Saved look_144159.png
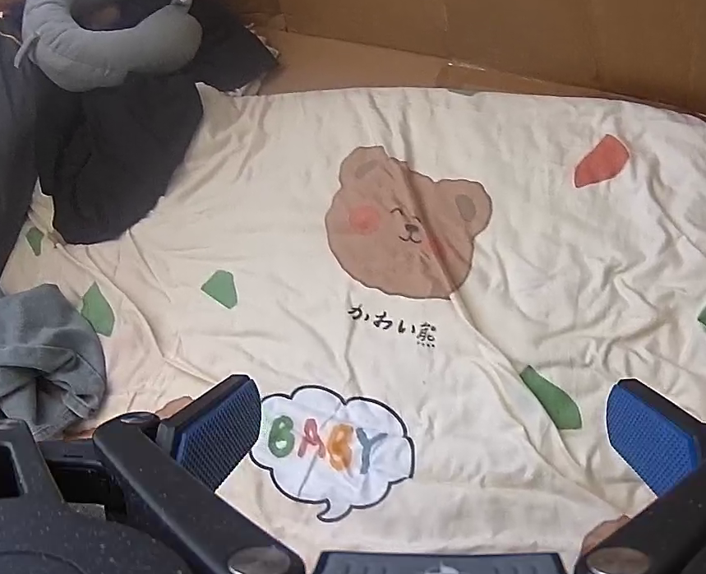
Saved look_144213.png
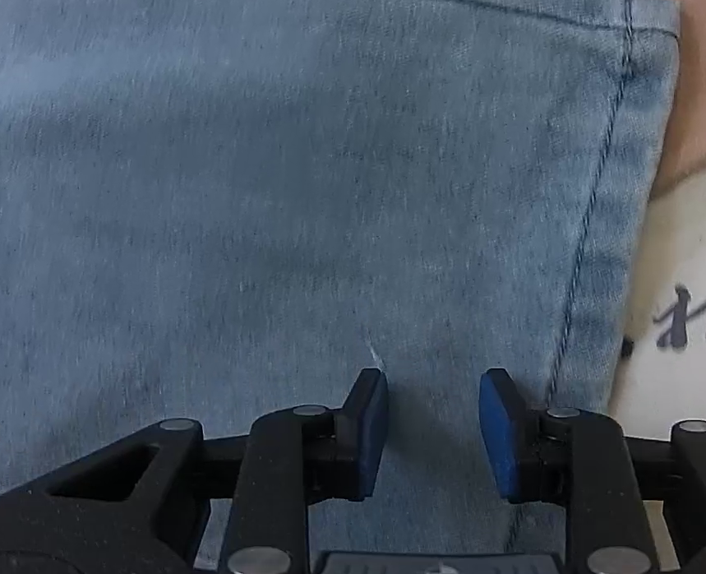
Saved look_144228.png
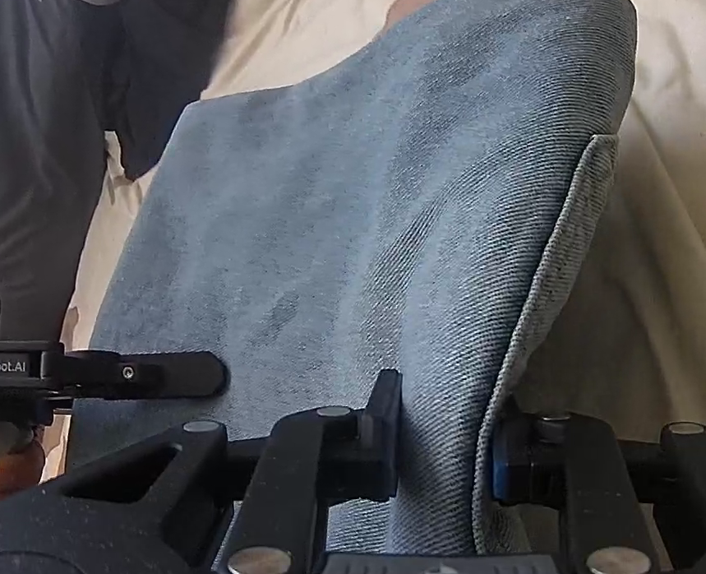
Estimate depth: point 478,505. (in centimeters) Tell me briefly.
Point 478,505 appears at a camera distance of 10.4 cm.
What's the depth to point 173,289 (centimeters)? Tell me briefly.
The distance between the lens and point 173,289 is 25.1 cm.
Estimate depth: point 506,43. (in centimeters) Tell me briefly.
The distance from the camera to point 506,43 is 14.7 cm.
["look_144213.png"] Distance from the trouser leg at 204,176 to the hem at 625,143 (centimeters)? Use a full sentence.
Taking depth into account, the hem at 625,143 and the trouser leg at 204,176 are 11.6 cm apart.
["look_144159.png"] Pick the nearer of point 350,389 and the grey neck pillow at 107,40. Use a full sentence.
Comparing point 350,389 and the grey neck pillow at 107,40, the smaller distance from the camera belongs to point 350,389.
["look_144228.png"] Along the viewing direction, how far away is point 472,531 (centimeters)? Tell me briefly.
The z-distance from the camera to point 472,531 is 10.6 cm.
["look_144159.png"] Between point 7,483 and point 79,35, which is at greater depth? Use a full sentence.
Of point 7,483 and point 79,35, the one sitting further away is point 79,35.
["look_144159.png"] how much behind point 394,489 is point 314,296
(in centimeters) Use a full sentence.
Point 314,296 is more remote from the camera than point 394,489 by 12.3 cm.
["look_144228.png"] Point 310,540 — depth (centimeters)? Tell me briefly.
The range from the camera to point 310,540 is 6.5 cm.
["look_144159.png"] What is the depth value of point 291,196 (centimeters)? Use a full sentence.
Relative to the camera, point 291,196 sits at a depth of 74.7 cm.
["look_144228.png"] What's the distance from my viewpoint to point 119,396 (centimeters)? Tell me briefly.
Point 119,396 lies at roughly 22.6 cm from the camera.
